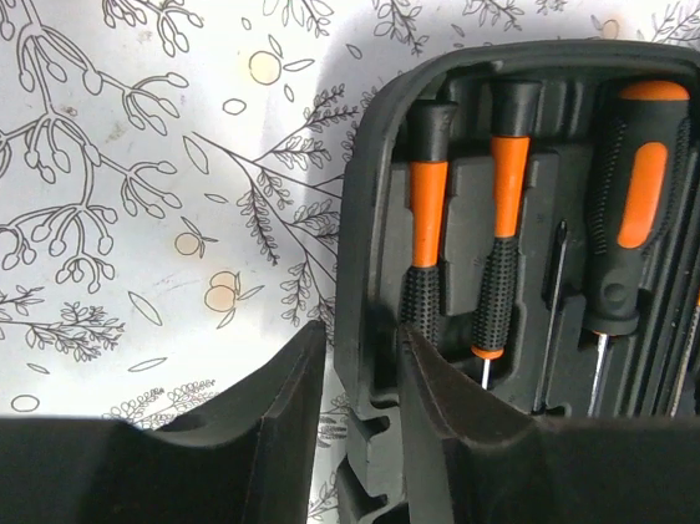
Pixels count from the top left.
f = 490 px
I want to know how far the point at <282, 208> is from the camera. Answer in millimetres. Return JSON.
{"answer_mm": 151}
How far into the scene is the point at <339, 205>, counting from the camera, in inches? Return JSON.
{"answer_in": 6.2}
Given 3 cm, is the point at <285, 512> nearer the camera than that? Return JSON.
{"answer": false}
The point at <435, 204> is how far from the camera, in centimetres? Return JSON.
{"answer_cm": 14.1}
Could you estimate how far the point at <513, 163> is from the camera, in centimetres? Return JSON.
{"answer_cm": 14.7}
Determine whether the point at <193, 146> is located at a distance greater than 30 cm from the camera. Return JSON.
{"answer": false}
